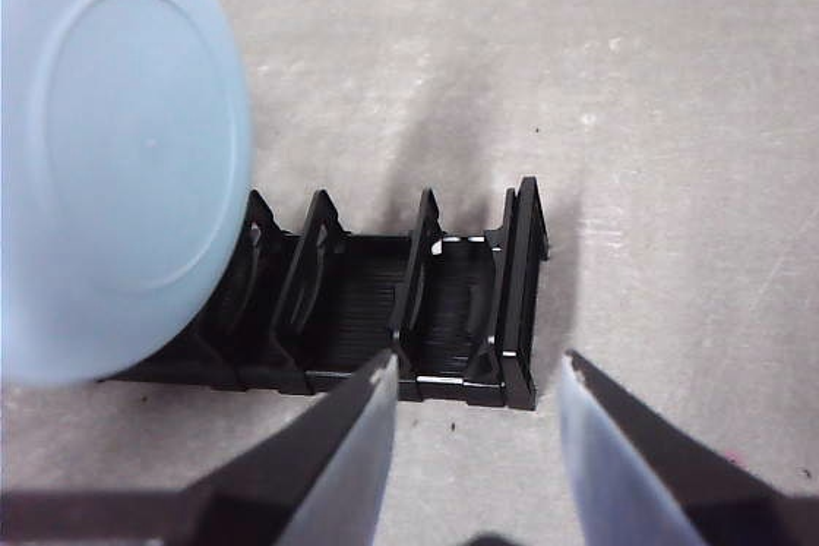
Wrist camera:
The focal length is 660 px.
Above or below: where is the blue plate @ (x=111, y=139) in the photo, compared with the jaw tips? above
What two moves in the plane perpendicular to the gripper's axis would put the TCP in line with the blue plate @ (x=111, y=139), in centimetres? left by 14.0, up by 1.7
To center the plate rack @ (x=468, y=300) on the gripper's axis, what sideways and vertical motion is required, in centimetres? left by 0.7, down by 12.3
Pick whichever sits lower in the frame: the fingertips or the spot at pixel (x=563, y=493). the spot at pixel (x=563, y=493)
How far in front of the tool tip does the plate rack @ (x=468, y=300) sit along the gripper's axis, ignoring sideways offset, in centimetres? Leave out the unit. 27.5
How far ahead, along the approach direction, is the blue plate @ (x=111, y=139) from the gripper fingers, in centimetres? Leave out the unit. 13.4
